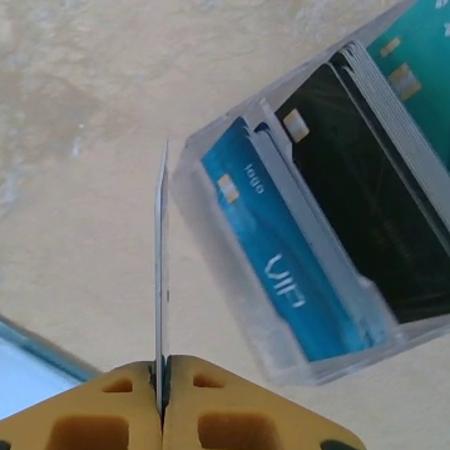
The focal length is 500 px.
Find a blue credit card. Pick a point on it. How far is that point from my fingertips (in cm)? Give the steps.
Where the fingertips would meet: pixel (166, 383), depth ~ 9.4 cm
Blue credit card: pixel (306, 301), depth ~ 18.0 cm
Ahead = object depth - fingertip depth = 18.0 - 9.4 = 8.6 cm
Right of the fingertips ~ 5.2 cm
Down from the fingertips ~ 0.1 cm
Straight-line distance = sqrt(ahead**2 + right**2 + down**2) = sqrt(8.6**2 + 5.2**2 + 0.1**2) = 10.1 cm
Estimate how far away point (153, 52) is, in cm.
25.3
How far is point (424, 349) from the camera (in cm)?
20.5
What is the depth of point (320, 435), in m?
0.06
